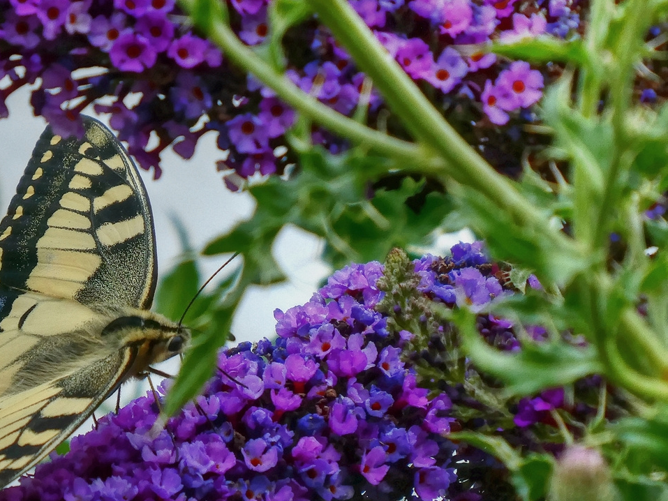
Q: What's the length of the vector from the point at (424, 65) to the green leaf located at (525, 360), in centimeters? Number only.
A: 7.5
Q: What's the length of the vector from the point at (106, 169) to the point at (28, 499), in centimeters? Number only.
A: 7.3
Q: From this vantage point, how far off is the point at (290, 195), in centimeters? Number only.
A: 20.5
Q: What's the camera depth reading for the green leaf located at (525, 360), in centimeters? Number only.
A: 19.1
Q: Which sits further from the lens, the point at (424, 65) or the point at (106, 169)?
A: point at (106, 169)
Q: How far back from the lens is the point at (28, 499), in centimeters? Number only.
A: 24.6
